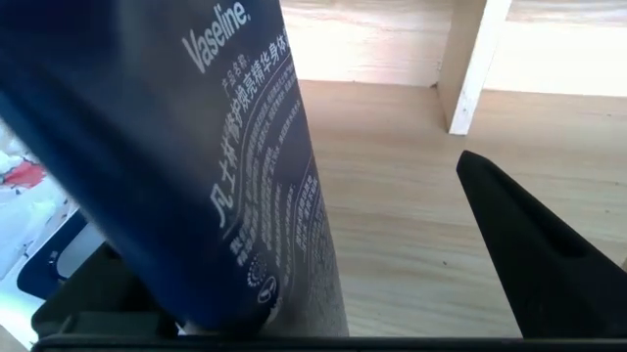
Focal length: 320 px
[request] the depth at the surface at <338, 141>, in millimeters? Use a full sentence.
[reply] Seen from the camera, the surface at <338, 141> lies at a depth of 335 mm.
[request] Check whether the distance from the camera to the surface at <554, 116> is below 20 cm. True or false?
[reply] false
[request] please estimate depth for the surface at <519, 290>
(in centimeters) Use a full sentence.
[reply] Seen from the camera, the surface at <519, 290> lies at a depth of 8.8 cm.
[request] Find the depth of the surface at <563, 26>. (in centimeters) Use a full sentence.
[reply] The surface at <563, 26> has a depth from the camera of 33.3 cm.
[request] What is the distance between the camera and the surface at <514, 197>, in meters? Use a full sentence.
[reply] Looking through the camera, the surface at <514, 197> is about 0.094 m away.
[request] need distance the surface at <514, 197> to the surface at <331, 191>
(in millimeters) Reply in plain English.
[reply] Straight-line distance, the surface at <514, 197> to the surface at <331, 191>: 193 mm.
